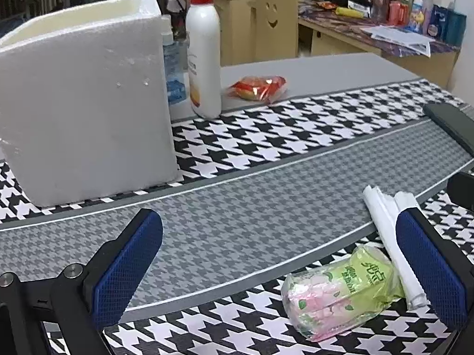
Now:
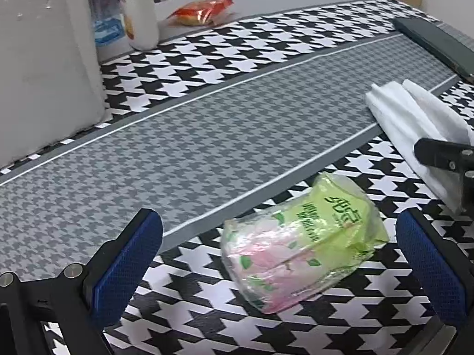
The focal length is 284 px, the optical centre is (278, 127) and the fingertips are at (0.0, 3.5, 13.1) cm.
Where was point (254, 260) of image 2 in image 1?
[308, 303]
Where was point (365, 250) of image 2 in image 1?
[386, 301]
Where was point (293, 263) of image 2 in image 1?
[334, 307]
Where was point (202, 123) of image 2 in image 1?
[264, 195]
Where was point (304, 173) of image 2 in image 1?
[344, 243]
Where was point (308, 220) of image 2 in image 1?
[349, 278]
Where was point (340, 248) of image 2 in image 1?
[369, 298]
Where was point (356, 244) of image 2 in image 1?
[380, 296]
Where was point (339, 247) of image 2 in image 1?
[368, 298]
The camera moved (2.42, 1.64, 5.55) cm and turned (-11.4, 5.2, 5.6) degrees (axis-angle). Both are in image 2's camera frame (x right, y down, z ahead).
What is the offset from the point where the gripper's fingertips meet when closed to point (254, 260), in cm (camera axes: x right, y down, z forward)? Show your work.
Same point in image 1: (308, 303)
Lens distortion: too large to triangulate
Depth by eye ≈ 11.8 cm
Right of the camera ≈ -1.1 cm
Down from the camera ≈ 6.0 cm
From the fingertips = (right, down, depth) - fingertips = (-1.1, 6.0, 11.8) - (0.0, 3.5, 13.1) = (-1.1, 2.5, -1.3) cm
If I closed now, would that point be between the fingertips? no
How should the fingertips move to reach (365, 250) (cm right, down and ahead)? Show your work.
Same point in image 1: (386, 301)
Lens distortion: too large to triangulate
Depth by eye ≈ 12.7 cm
Right of the camera ≈ 4.3 cm
Down from the camera ≈ 6.1 cm
From the fingertips = (right, down, depth) - fingertips = (4.3, 6.1, 12.7) - (0.0, 3.5, 13.1) = (4.3, 2.6, -0.4) cm
If I closed now, would that point be between the fingertips? no
